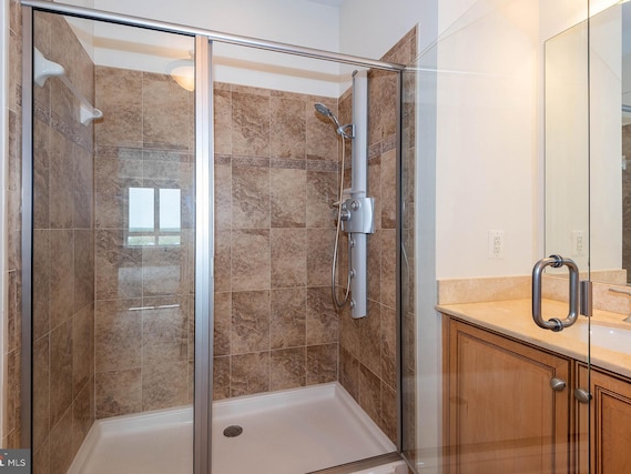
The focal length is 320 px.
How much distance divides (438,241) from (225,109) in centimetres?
155

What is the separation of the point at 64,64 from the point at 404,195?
1557mm

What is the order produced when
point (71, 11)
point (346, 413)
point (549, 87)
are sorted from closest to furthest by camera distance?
point (71, 11) < point (549, 87) < point (346, 413)

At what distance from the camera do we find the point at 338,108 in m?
2.29

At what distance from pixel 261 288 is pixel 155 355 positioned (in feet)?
2.96

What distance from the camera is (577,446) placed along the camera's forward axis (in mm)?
907

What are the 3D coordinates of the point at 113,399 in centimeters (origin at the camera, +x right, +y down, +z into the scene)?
(-86, 69, 133)

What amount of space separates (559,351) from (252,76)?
2.15m

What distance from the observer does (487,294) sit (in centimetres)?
140

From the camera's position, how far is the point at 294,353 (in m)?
2.21

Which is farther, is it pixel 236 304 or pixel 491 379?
pixel 236 304

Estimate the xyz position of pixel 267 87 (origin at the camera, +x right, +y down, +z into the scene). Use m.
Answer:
(-0.33, -1.02, 2.13)

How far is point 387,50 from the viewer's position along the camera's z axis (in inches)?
68.6

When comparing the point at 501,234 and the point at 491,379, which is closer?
the point at 491,379

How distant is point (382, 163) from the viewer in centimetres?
177

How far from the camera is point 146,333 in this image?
1.29 metres

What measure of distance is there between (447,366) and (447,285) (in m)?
0.35

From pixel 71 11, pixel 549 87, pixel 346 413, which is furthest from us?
pixel 346 413

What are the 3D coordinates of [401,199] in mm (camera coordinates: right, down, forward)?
(445, -194, 1639)

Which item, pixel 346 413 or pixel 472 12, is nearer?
pixel 472 12

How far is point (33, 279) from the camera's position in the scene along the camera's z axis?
1.08 m

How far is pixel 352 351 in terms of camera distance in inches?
82.9

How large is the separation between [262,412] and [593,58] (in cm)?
244
